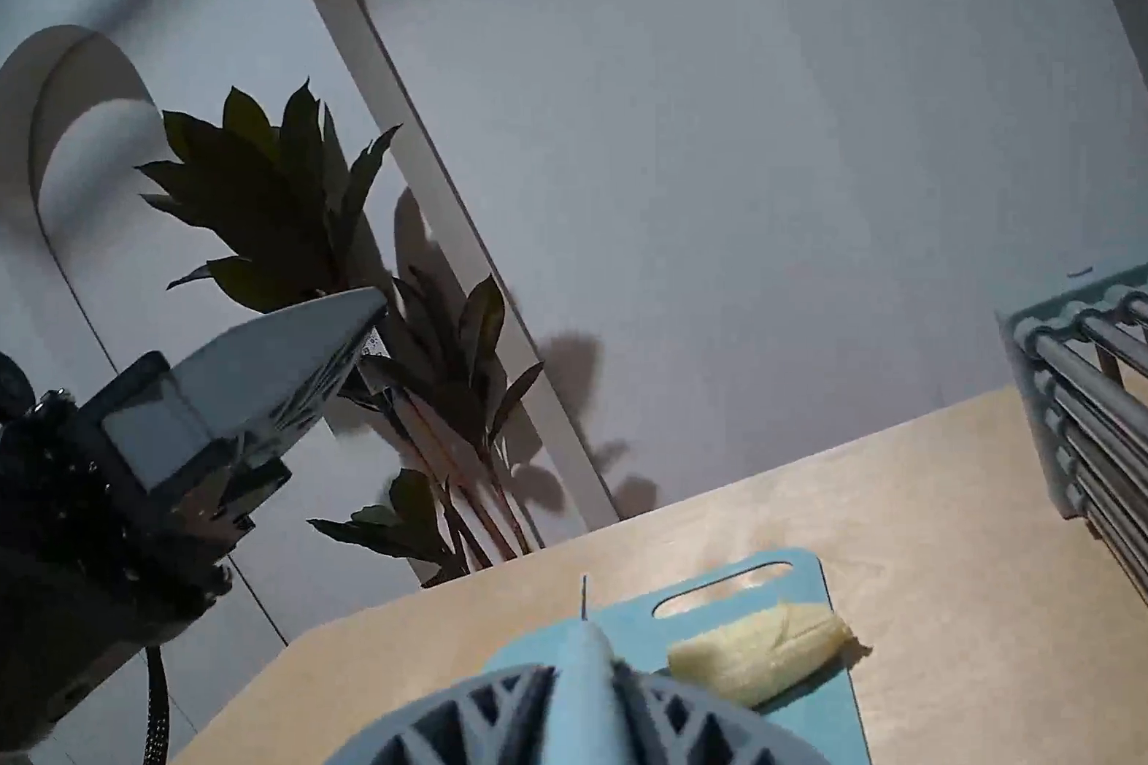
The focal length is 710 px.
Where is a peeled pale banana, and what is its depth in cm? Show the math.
Position in the image: (755, 655)
Edge pixels: (746, 616), (777, 694)
Size in pixels = √((777 − 746)² + (694 − 616)²) = 84 px
True size ≈ 3.3 cm
Depth = focal length × true size / size in pixels = 710 × 3.3 / 84 = 27.9 cm
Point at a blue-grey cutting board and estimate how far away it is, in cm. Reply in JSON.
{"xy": [820, 711], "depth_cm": 24.3}
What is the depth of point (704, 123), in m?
1.403
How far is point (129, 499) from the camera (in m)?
0.180
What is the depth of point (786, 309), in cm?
150.4
